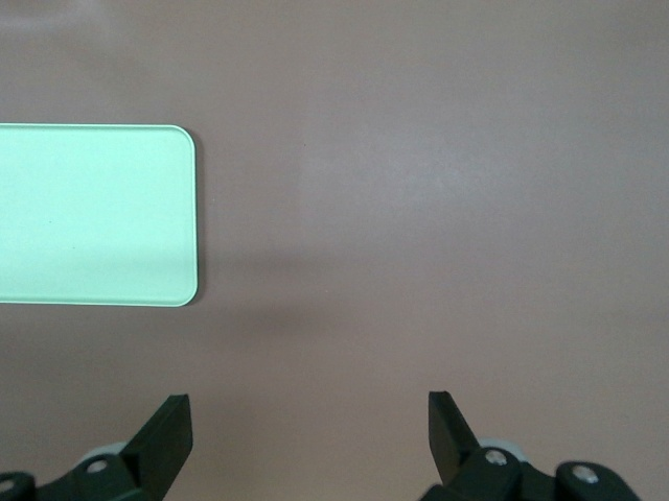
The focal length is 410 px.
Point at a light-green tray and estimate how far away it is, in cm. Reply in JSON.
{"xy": [98, 230], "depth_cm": 60.1}
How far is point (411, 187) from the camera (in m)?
0.58
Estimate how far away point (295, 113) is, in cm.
57.6
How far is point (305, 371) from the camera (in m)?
0.62
